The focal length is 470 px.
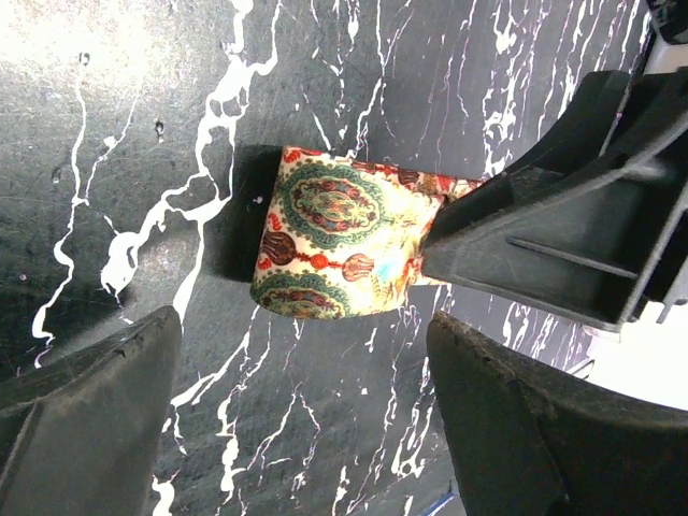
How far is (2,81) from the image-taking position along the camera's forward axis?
10.9 centimetres

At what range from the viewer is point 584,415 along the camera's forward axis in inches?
2.67

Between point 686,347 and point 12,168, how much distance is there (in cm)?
82.5

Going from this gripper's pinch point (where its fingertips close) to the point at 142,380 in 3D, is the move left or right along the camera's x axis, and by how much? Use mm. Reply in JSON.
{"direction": "left", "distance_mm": 36}

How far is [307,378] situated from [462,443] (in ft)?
0.43

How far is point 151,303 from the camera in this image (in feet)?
0.52

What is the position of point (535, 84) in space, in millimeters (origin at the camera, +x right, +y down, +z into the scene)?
(134, -122, 335)

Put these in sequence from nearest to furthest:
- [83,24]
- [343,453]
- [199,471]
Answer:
[83,24] → [199,471] → [343,453]

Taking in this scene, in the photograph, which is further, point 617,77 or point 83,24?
point 617,77

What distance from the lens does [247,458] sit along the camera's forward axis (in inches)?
8.63

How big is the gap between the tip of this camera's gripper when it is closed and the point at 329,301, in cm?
2.2

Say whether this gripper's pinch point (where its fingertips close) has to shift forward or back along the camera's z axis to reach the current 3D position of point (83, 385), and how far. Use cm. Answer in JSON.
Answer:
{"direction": "back", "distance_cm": 6.7}

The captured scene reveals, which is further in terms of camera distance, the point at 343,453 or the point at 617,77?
the point at 343,453

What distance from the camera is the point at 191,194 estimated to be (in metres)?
0.16

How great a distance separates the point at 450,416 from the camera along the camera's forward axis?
12.6cm

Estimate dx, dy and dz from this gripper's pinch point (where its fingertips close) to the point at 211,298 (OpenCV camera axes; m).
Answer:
(-0.038, -0.004, 0.028)

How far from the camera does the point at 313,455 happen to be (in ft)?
0.86

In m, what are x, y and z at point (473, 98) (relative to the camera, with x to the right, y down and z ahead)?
(0.076, -0.094, 0.279)

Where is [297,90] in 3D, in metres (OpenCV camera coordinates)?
(-0.018, -0.065, 0.179)

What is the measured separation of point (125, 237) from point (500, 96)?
251 millimetres

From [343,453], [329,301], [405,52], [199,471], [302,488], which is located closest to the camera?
[329,301]

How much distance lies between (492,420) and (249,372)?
0.13 m

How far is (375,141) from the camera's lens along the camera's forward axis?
223 millimetres

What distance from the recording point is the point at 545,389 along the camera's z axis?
0.08 m

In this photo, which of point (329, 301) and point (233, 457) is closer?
point (329, 301)

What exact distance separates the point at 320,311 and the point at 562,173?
0.440ft

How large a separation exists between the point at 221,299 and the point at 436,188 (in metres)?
0.10
